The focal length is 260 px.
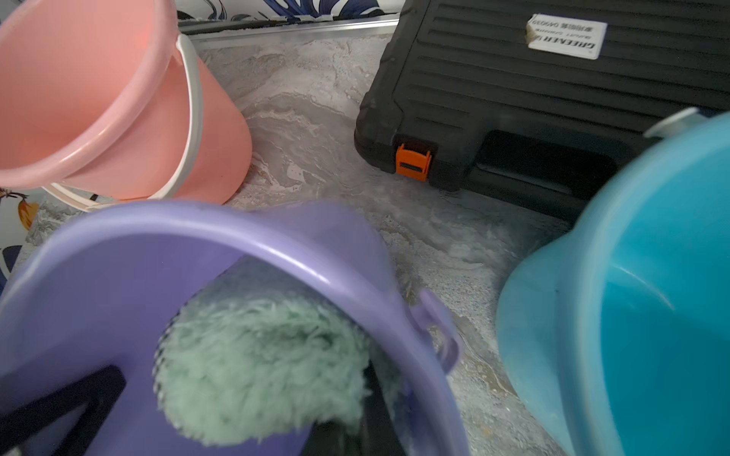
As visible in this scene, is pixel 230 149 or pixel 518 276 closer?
pixel 518 276

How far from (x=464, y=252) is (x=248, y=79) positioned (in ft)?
1.367

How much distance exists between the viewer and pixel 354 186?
0.335m

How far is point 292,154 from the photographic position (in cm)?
36.7

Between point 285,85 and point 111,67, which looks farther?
point 285,85

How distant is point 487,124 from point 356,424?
255 mm

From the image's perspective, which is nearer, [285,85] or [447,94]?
[447,94]

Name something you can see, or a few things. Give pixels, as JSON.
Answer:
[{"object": "pale grey-green cloth", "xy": [260, 366]}]

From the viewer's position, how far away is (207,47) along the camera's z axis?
18.46 inches

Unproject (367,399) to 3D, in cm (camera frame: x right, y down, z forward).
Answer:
(0.3, 4.2, 6.6)

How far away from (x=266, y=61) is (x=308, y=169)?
0.215 metres

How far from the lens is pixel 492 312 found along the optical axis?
10.52 inches

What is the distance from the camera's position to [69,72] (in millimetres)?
279

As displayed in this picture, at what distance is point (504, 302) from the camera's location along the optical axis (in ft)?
0.786

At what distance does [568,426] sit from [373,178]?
0.276m

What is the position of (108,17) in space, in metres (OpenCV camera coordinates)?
(-0.253, -0.198, 0.260)

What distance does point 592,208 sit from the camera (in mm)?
112

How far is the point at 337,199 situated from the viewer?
0.334 m
